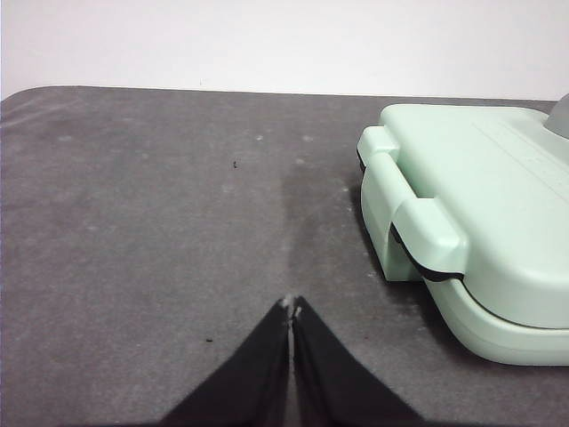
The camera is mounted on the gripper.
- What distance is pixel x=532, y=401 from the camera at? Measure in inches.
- 9.1 in.
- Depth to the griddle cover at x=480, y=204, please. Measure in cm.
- 24.0 cm.
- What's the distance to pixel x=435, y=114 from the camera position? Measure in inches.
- 14.5 in.
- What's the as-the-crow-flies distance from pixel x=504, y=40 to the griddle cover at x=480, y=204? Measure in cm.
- 57.9 cm.
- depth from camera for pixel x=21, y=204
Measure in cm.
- 37.3 cm.
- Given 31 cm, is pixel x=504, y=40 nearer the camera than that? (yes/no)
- No.
